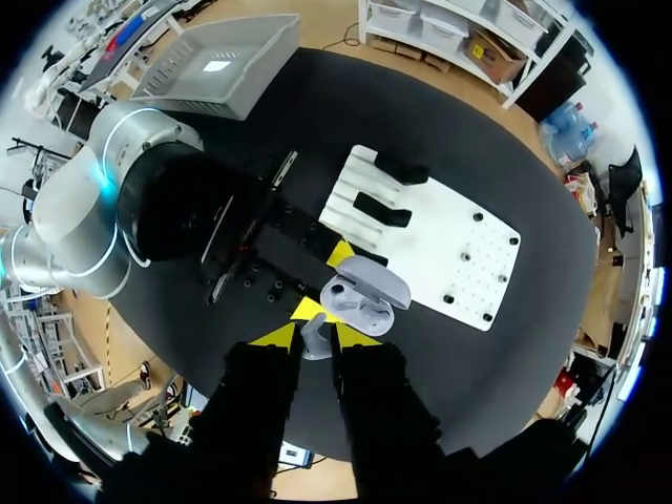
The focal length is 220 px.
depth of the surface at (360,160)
27.6 centimeters
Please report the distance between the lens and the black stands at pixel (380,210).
25.2 centimeters
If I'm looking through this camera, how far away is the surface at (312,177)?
29.1 centimeters
